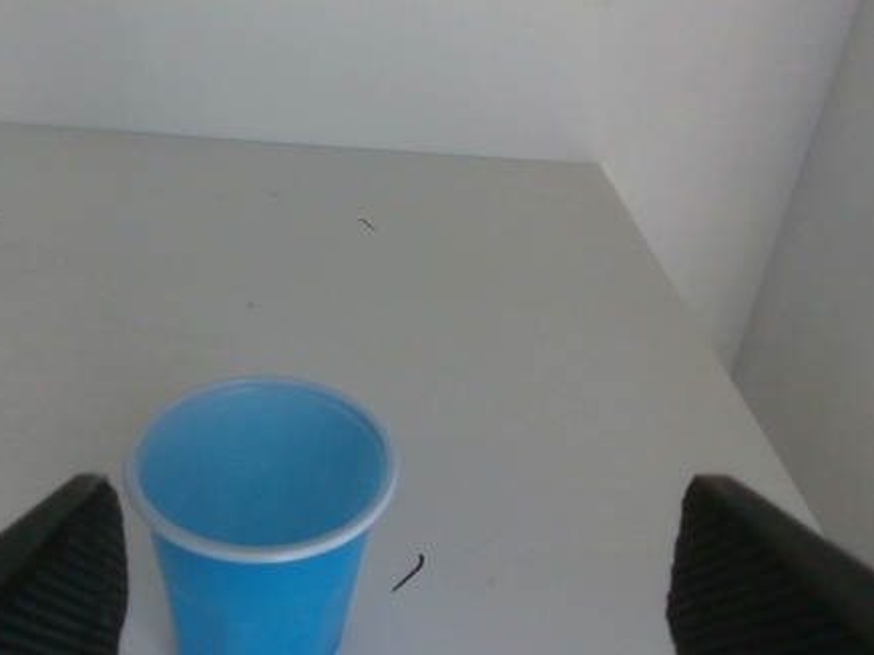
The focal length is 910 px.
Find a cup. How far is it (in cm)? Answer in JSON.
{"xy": [262, 467], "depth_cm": 27.9}
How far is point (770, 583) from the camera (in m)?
0.09
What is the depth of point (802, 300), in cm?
61.7
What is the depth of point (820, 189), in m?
0.61
